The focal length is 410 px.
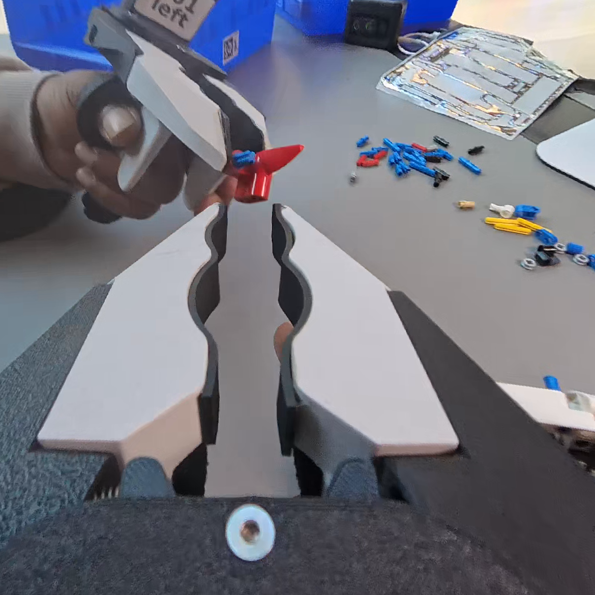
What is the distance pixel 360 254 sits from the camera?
29.8 cm

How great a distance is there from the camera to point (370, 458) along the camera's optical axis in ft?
0.224

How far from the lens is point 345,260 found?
0.106m

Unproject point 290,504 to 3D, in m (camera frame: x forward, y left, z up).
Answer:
(0.056, 0.001, -0.026)

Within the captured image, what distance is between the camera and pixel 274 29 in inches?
23.44

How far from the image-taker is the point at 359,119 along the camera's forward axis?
0.424 metres

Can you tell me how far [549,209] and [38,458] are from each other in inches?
15.00

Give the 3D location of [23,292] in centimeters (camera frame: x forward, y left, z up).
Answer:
(25.3, 18.1, 0.4)

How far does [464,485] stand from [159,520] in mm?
42

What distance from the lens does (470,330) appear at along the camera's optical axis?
263 millimetres

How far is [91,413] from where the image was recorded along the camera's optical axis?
67 mm

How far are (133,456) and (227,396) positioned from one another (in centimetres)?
16.2

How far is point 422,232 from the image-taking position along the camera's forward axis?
31.6 centimetres

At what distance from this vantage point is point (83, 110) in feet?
0.563

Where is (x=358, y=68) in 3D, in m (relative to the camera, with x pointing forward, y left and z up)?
(0.510, -0.079, 0.300)
